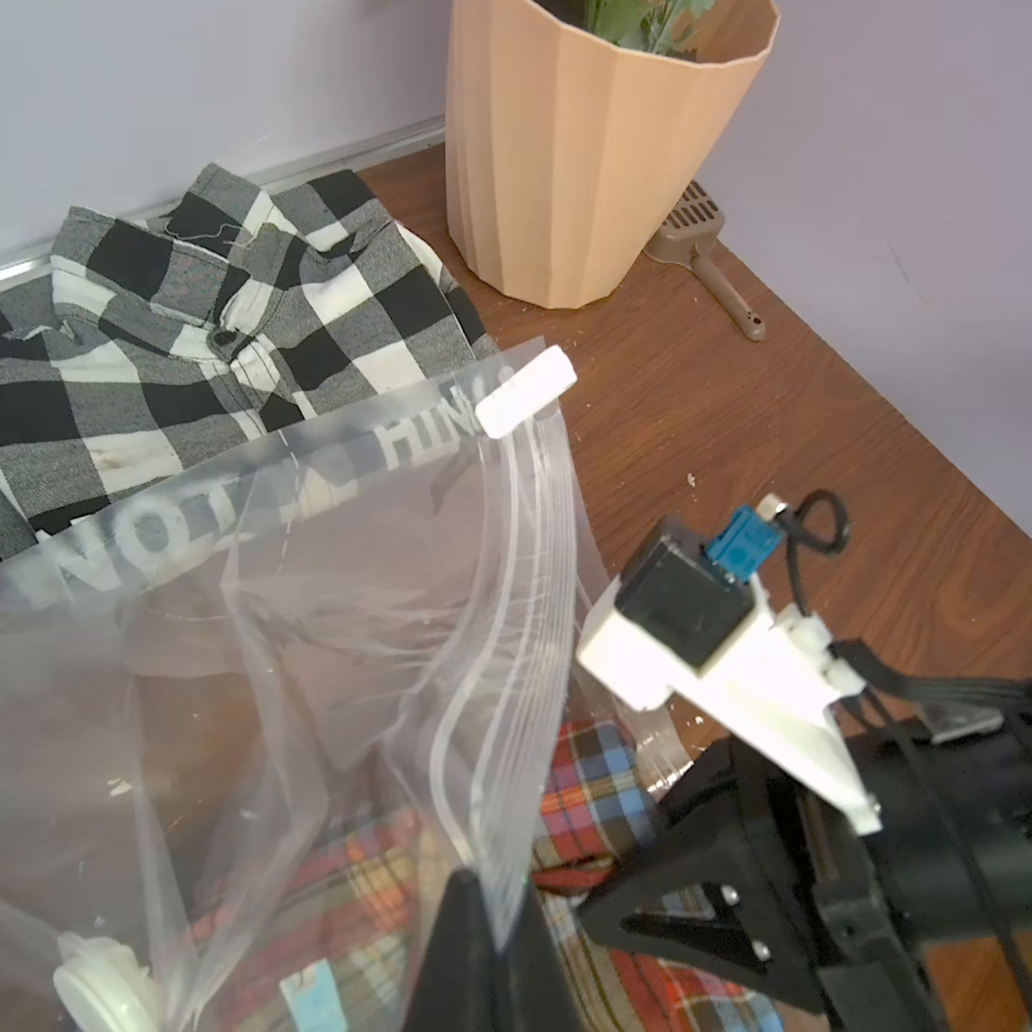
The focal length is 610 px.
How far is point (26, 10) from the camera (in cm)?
32.2
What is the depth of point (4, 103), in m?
0.343
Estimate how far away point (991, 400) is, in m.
0.492
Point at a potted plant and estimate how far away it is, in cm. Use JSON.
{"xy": [610, 50], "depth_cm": 30.4}
